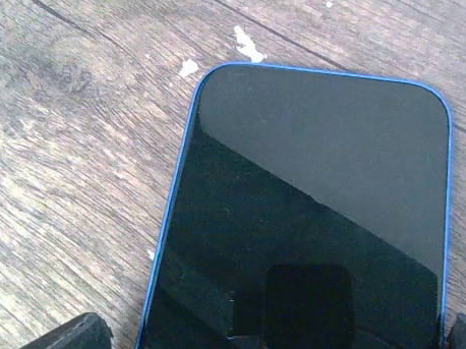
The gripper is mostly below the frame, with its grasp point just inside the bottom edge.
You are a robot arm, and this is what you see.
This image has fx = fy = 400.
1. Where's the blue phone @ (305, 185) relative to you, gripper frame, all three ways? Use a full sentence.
The fingertips will meet the blue phone @ (305, 185) after a gripper-frame move of 0.007 m to the right, 0.030 m up and 0.023 m forward.
